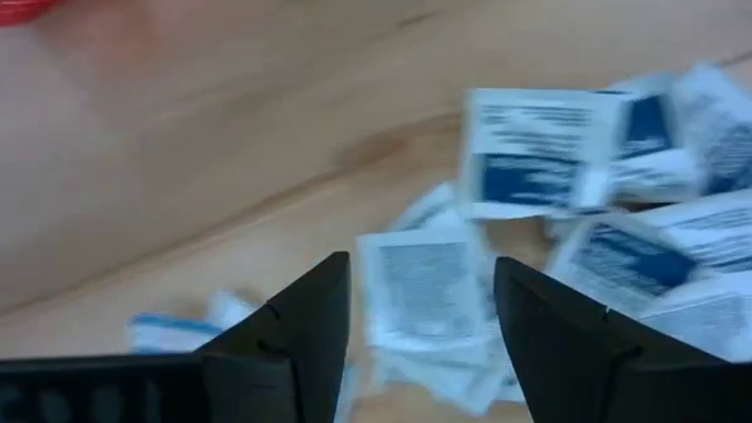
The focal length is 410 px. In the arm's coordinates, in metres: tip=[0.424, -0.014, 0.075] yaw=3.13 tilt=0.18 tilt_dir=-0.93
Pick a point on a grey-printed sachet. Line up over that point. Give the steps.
Grey-printed sachet: at (416, 286)
Spot straight below the gripper: (429, 227)
Gap right in the image ≈ -0.005 m
Gap up in the image ≈ -0.022 m
Image right, in the arm's axes = (cos(yaw), sin(yaw)) = (cos(3.13), sin(3.13)) = (-1.000, 0.012)
Image up, in the arm's axes = (-sin(yaw), cos(yaw)) = (-0.012, -1.000)
Move = gap right * image right + gap up * image up = -0.005 * (-1.000, 0.012) + (-0.022) * (-0.012, -1.000) = (0.005, 0.022) m
New position = tip + move = (0.424, -0.014) + (0.005, 0.022) = (0.429, 0.008) m
Length of the move = sqrt(0.005^2 + 0.022^2) = 0.023 m
Lined up before the move (within 0.02 m)? 0.023 >= 0.02, so no
